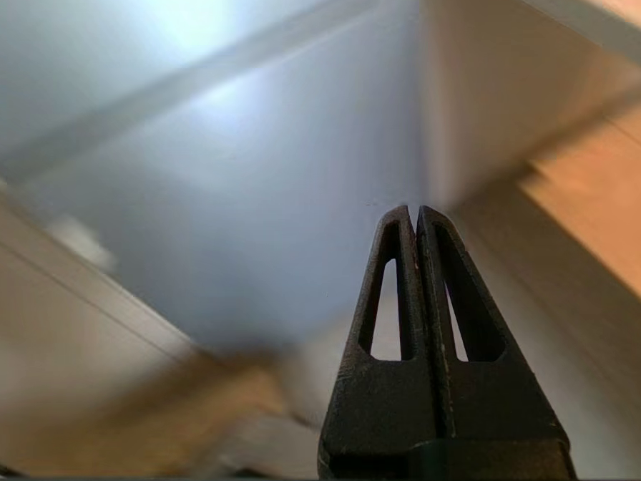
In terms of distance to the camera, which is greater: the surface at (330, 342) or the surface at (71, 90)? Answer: surface at (330, 342)
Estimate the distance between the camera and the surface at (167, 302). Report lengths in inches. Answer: 36
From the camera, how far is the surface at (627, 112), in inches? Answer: 53
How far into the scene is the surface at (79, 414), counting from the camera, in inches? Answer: 47
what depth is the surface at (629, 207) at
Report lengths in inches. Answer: 47
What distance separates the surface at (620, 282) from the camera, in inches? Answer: 43
